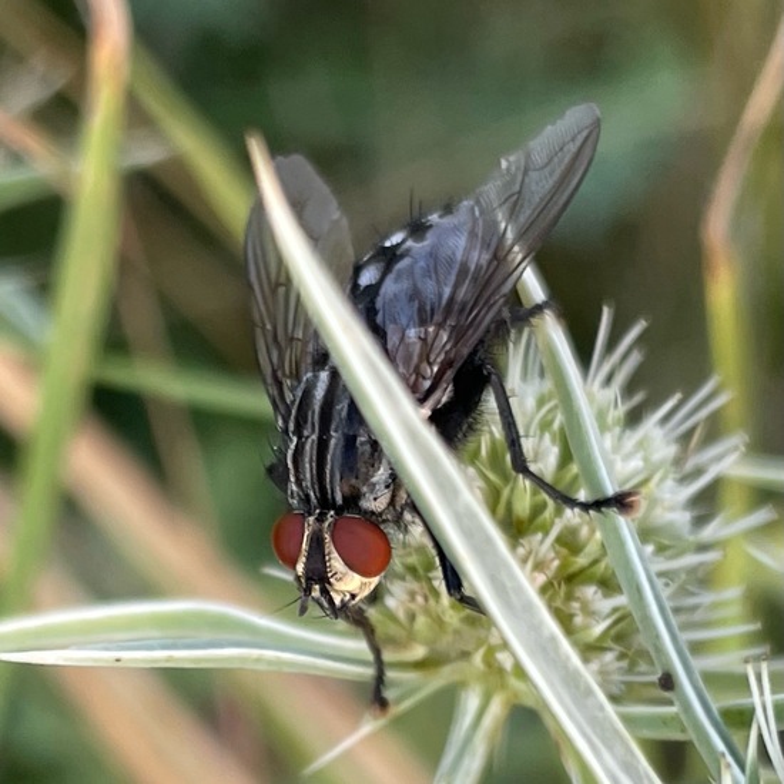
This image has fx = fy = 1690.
Question: Who is nearer to the camera, point (441, 511) or point (49, 595)?
Answer: Point (441, 511) is nearer the lens.

Question: What depth would a depth sensor at the camera report for the fly, in cm?
Answer: Looks like 4 cm.

Question: how far apart the fly near (425, 348) and point (441, 511)
Report lengths in cm.
Answer: 1 cm

Question: Check whether the distance from the camera to point (428, 307) is below 2 cm.
Answer: no

Question: please estimate depth for point (659, 545)
Report lengths in cm.
Answer: Roughly 4 cm.

Question: If I drew a straight line from point (659, 545) to point (49, 595), how long would it be, in cm?
Answer: ~2 cm

